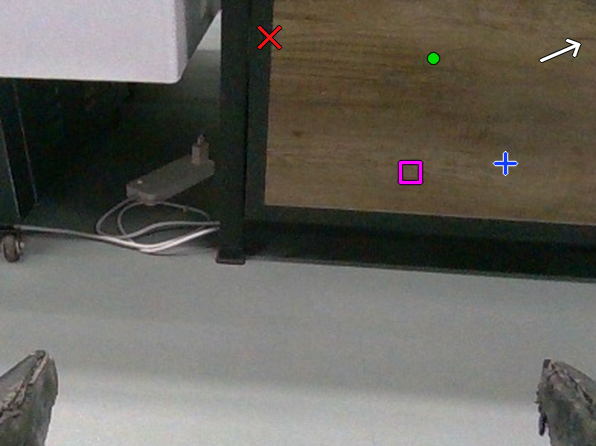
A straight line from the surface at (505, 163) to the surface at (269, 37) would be 40.7 cm long.
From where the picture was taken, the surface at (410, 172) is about 97.0 cm away.
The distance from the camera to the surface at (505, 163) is 96.2 cm.
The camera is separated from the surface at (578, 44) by 88.0 cm.
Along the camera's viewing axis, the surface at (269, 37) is 86.8 cm out.
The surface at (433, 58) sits 88.8 cm from the camera.
